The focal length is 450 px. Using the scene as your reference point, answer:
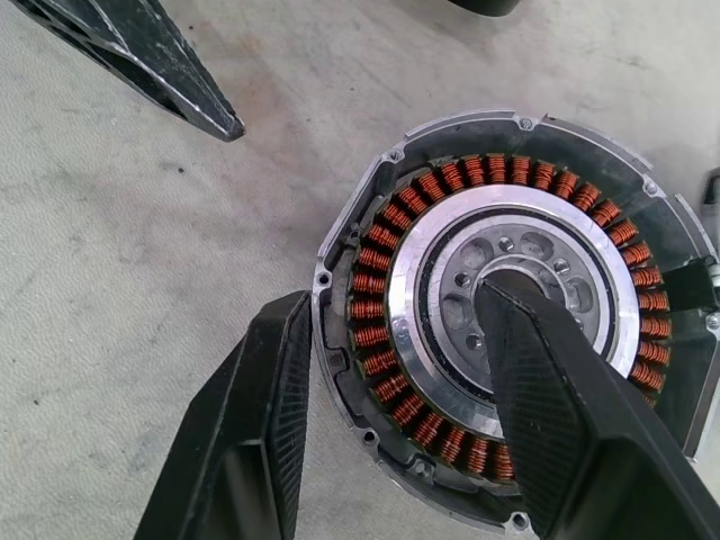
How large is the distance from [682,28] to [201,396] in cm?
23.8

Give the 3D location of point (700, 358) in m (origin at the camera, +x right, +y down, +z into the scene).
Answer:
(0.084, 0.021, 0.106)

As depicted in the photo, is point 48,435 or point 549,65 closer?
point 48,435

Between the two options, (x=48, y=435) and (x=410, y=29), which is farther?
(x=410, y=29)

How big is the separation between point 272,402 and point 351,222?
60 millimetres

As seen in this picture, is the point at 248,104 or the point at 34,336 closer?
the point at 34,336

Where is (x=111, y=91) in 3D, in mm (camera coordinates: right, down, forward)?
(-67, -49, 121)

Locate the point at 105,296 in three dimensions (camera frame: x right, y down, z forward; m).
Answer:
(-0.060, 0.006, 0.106)

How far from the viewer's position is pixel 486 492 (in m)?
0.099

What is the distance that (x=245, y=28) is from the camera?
13.6 centimetres

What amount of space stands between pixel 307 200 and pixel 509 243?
56 millimetres

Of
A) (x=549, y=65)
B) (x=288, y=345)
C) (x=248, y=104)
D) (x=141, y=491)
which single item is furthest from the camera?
(x=549, y=65)

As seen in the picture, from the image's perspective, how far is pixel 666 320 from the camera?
11.0 cm

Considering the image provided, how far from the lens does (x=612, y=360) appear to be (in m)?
0.105

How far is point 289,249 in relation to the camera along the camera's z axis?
4.76 inches

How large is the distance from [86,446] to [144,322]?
29 mm

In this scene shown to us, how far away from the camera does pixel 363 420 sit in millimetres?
103

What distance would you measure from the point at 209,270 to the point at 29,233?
44 millimetres

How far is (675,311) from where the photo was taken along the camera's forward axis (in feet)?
0.371

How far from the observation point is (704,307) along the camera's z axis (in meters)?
0.108

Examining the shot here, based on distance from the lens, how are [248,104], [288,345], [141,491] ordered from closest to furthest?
[288,345] → [141,491] → [248,104]

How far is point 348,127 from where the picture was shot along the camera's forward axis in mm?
135

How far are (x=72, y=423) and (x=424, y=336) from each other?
0.267 feet
